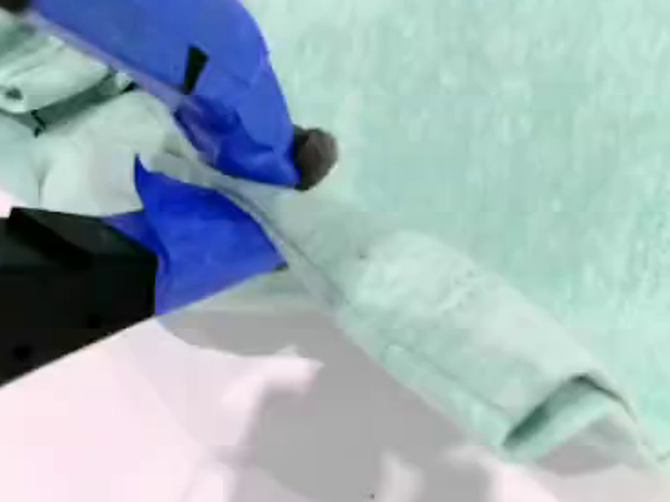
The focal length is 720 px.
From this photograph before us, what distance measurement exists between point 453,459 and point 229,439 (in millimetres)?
56

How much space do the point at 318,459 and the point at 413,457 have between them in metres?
0.023

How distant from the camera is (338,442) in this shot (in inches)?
6.32

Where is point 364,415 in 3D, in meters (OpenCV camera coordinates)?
(0.006, 0.037, 0.159)

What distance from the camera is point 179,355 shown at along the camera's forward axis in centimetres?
18.3

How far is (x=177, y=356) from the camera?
0.183 meters

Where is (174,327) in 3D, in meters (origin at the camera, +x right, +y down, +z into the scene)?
(-0.042, 0.020, 0.185)

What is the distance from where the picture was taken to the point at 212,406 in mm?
176

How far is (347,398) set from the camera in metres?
0.161

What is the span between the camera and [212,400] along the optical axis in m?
0.176

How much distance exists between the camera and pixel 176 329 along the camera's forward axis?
185mm

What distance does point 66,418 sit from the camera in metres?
0.198

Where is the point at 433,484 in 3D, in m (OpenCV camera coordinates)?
(0.021, 0.049, 0.150)

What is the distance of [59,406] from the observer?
20.0 centimetres
